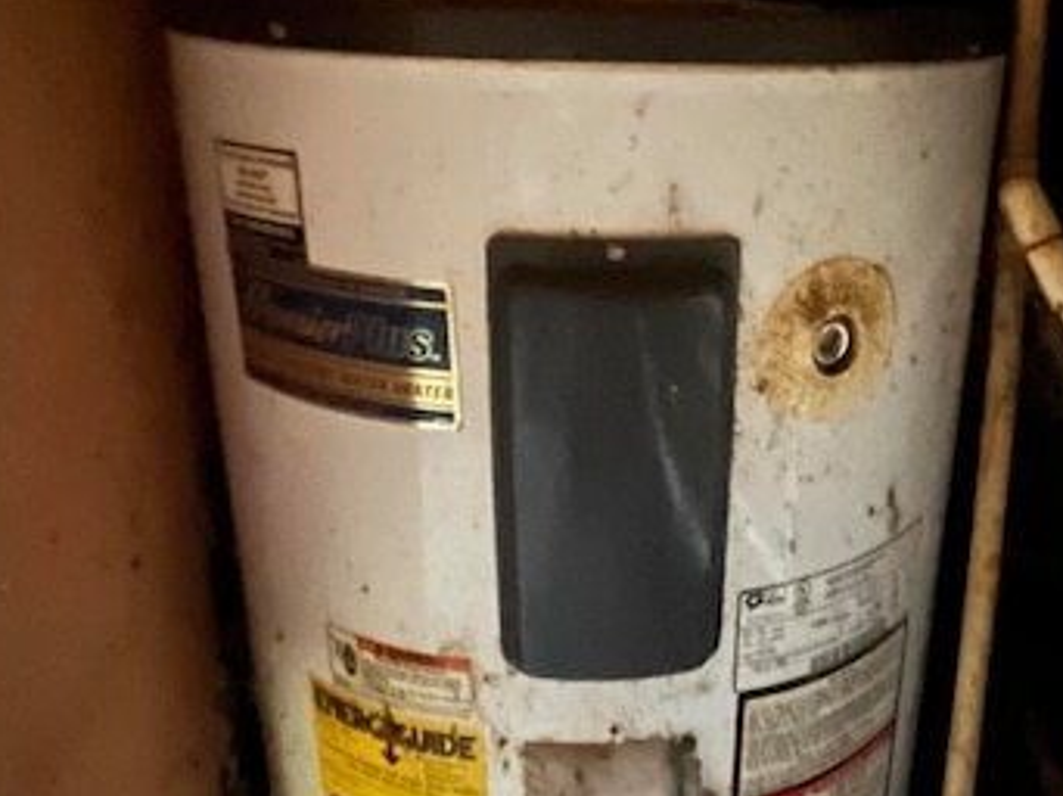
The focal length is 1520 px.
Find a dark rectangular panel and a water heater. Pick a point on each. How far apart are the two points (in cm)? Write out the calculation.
Dark rectangular panel: pixel (610, 449), depth ≈ 95.9 cm
Water heater: pixel (582, 514), depth ≈ 98.0 cm
Difference in the image plane ≈ 4.7 cm
Depth difference = 98.0 − 95.9 = 2.1 cm
Total distance = √(difference in the image plane² + depth difference²) = √(4.7² + 2.1²) = 5.1 cm
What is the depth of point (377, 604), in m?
1.05
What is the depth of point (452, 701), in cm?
106.1
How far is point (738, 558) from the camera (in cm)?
102.7
